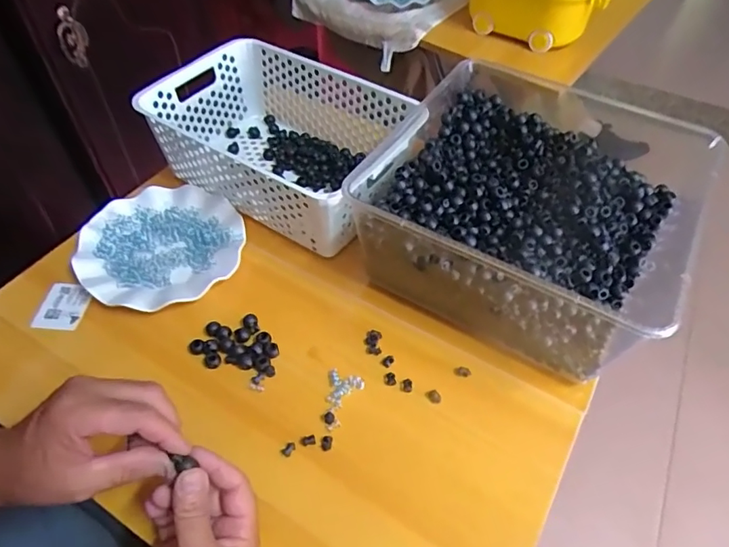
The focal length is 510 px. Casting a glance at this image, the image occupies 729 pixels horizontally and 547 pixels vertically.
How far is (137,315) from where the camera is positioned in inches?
21.49

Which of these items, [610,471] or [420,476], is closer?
[420,476]

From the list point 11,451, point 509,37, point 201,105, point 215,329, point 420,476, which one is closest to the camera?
point 11,451

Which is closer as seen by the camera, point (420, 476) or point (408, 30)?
point (420, 476)

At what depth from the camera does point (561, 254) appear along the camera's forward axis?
1.746 ft

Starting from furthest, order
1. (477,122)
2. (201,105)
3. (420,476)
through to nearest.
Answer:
(201,105), (477,122), (420,476)

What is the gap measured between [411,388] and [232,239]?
265 millimetres

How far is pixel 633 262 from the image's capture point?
54.1 cm

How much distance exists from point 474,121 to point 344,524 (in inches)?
18.30

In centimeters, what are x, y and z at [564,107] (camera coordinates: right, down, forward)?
(52.6, -43.9, 134.6)

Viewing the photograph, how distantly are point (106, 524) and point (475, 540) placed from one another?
14.52 inches

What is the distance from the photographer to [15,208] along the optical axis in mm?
908

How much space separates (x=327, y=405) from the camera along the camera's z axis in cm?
48.8

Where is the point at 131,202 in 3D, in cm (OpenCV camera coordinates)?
(-28.4, -8.7, 62.1)

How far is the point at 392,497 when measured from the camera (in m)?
0.437

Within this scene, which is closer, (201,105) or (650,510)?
(201,105)

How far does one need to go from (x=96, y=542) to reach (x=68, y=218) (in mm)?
650

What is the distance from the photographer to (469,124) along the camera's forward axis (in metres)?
0.619

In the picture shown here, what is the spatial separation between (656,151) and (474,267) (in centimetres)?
125.7

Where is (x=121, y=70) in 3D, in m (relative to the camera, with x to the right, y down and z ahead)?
(-0.498, -0.416, 1.047)

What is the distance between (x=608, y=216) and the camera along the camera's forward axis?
0.548 m

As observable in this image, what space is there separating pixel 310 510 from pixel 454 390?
0.173 m

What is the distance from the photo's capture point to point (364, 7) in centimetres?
102.3
